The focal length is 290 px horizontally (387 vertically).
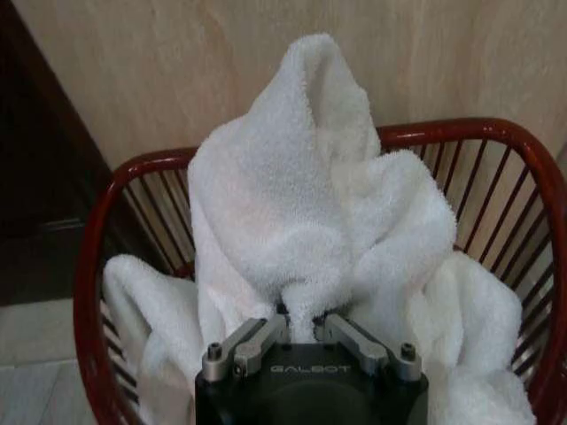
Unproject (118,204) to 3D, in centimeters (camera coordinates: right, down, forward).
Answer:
(-19.6, -1.2, 32.9)

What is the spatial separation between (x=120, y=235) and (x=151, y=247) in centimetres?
4.1

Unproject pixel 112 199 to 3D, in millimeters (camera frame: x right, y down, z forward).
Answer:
(-181, -14, 293)

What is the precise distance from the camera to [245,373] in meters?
0.123

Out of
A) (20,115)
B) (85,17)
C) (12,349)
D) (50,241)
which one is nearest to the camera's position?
(85,17)

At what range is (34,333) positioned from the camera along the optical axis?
0.669m

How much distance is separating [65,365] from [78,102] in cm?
56.6

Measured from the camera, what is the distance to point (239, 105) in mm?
276

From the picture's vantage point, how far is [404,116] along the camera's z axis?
282 mm

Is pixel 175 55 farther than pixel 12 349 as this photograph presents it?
No

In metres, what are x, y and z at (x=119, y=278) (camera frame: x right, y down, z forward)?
(-0.141, 0.038, 0.237)

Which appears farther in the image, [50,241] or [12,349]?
[12,349]

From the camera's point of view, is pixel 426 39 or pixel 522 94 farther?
pixel 522 94

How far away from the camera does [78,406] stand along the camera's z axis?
58.0 cm

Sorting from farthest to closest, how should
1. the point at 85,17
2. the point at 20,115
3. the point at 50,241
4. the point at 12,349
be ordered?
the point at 12,349
the point at 50,241
the point at 20,115
the point at 85,17

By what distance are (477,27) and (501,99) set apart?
7.0 cm

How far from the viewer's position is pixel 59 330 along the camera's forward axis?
664 millimetres

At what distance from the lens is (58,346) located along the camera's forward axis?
64.8cm

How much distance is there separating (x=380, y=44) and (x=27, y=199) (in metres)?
0.620

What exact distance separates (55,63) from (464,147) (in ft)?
1.271

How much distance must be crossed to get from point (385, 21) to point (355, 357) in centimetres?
20.1

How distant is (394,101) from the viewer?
273 mm

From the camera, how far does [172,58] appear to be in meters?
0.249
